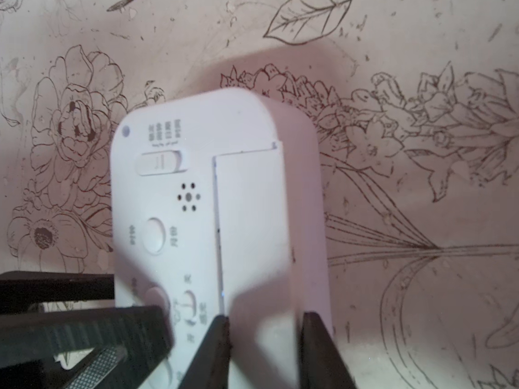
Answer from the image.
Q: tool tip to the cover near column 252, row 221, in tool frame
A rough figure will do.
A: 0 centimetres to the left, then 3 centimetres up, then 1 centimetre forward
